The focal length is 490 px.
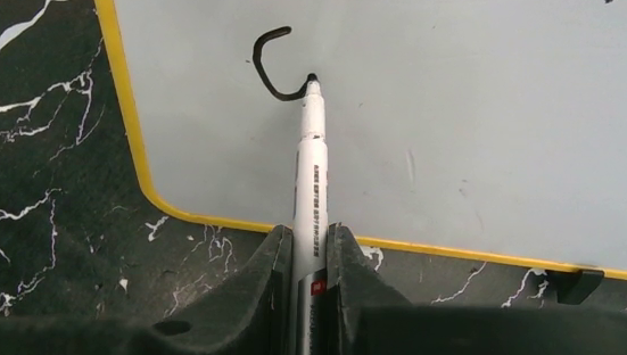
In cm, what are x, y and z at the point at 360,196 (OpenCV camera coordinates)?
(2.2, 0.9, 22.9)

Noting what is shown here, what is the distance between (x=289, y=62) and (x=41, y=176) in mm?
173

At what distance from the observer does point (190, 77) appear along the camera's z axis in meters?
0.188

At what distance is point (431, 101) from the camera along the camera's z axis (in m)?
0.185

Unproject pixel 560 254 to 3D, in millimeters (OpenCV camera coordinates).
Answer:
(129, 40, 251)

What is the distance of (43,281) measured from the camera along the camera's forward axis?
270mm

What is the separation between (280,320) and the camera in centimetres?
10.3

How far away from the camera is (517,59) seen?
0.553 feet

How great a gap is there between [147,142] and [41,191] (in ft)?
0.323

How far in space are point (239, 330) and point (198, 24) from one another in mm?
126

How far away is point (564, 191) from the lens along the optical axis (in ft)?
0.707

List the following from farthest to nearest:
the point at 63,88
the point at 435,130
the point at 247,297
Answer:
the point at 63,88
the point at 435,130
the point at 247,297

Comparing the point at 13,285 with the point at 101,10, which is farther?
the point at 13,285

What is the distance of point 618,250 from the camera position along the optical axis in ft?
0.801

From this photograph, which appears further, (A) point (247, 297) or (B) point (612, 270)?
(B) point (612, 270)

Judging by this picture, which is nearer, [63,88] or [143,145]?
[143,145]

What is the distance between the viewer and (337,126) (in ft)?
0.651

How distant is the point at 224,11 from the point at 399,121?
3.02 inches

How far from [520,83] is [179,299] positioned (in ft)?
0.673

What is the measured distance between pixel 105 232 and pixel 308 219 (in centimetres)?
17.6

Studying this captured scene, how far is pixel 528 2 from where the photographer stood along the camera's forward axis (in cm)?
15.3

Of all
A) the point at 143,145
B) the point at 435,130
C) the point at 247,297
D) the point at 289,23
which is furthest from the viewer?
the point at 143,145

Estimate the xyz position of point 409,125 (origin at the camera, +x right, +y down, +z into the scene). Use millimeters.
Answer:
(38, -21, 195)
